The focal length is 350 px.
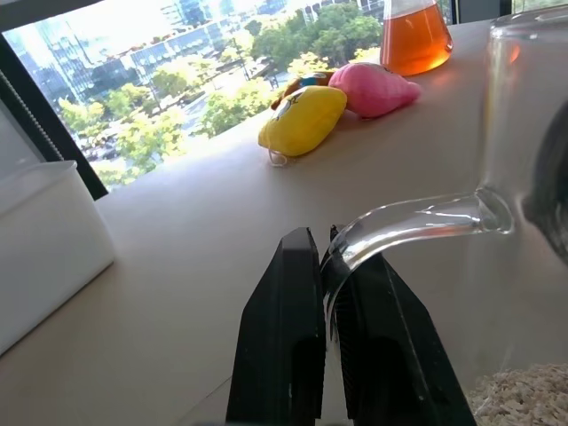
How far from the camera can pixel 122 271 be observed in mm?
292

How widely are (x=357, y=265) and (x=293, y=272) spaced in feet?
0.04

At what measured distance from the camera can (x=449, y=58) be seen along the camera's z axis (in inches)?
18.58

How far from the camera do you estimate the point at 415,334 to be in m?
0.06

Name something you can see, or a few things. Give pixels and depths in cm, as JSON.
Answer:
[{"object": "pink soft toy", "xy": [373, 89], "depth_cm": 37.1}, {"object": "yellow soft toy", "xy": [306, 118], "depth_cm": 35.8}]

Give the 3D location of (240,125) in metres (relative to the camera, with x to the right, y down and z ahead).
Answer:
(-0.067, -0.133, 0.535)

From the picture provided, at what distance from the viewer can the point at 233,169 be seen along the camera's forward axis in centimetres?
39.7

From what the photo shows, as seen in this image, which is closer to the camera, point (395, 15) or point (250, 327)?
point (250, 327)

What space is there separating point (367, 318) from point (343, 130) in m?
0.34

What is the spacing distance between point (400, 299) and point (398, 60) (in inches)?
18.18

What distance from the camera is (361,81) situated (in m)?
0.37

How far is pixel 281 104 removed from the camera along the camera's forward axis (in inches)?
14.65

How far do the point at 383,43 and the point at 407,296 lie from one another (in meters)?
0.47

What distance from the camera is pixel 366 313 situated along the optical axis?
6.6 cm

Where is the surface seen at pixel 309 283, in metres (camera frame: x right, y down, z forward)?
(0.005, 0.014, 0.071)

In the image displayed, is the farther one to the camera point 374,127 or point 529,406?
point 374,127

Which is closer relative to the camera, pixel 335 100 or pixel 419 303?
pixel 419 303

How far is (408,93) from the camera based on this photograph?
15.10 inches
